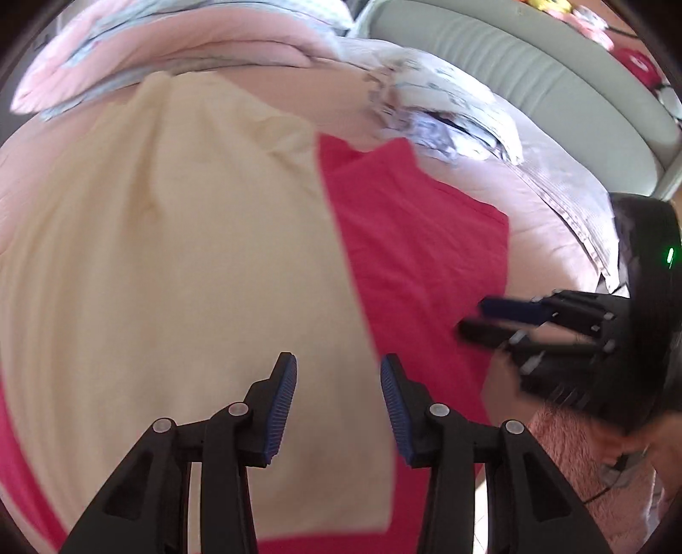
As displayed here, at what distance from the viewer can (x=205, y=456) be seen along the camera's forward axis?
0.050 m

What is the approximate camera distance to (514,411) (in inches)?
6.81

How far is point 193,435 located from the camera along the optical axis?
0.204 ft

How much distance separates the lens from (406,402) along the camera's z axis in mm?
79

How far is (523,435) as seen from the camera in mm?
55

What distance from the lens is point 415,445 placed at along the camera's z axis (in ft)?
0.203

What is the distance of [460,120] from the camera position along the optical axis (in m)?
0.274

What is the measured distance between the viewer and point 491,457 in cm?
5.7

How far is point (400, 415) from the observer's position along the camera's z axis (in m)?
0.078

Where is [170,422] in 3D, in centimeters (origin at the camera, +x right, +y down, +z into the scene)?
(-5.2, 4.2, 6.2)

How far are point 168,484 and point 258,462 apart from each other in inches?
1.08

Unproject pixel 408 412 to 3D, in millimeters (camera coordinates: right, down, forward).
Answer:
(22, 39, 74)

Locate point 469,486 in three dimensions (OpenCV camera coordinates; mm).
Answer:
(30, 45, 42)
